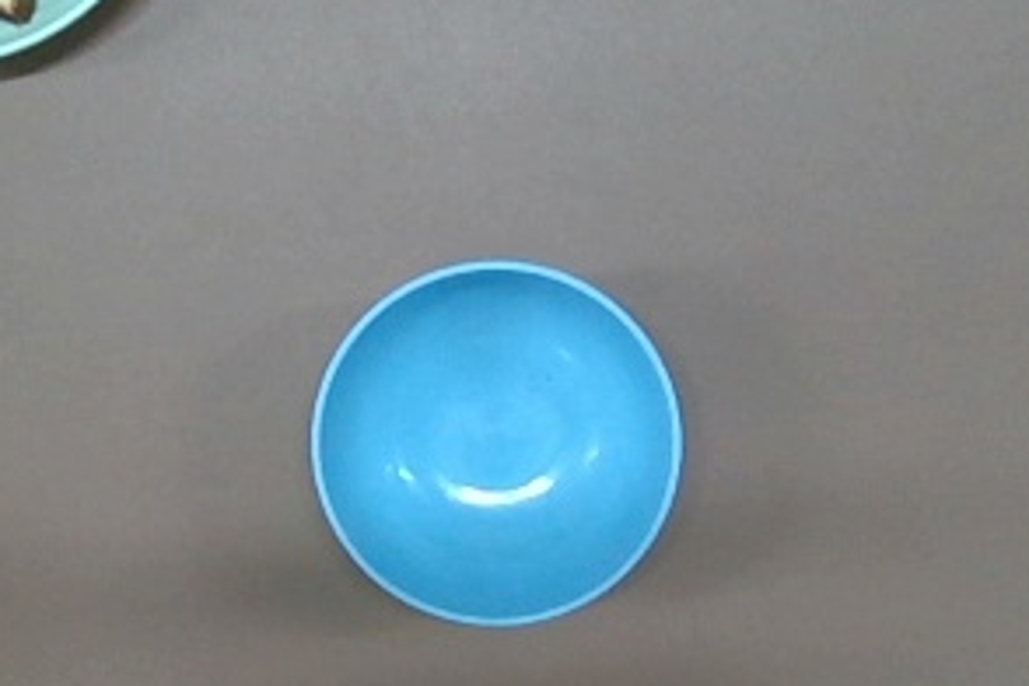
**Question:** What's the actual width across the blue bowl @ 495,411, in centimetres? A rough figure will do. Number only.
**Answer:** 14

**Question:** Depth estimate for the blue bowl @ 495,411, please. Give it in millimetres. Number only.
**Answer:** 531

